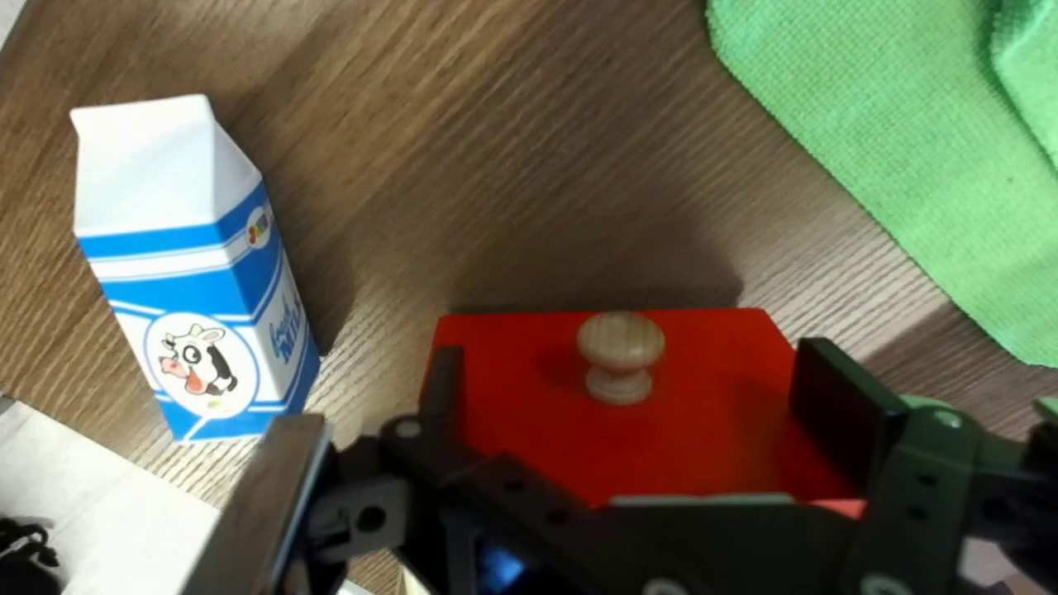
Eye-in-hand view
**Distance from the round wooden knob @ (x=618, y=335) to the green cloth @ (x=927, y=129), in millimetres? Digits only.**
120

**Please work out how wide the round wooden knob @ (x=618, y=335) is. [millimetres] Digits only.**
20

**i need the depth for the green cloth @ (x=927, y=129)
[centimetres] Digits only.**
19

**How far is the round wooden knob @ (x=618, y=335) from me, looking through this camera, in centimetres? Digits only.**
17

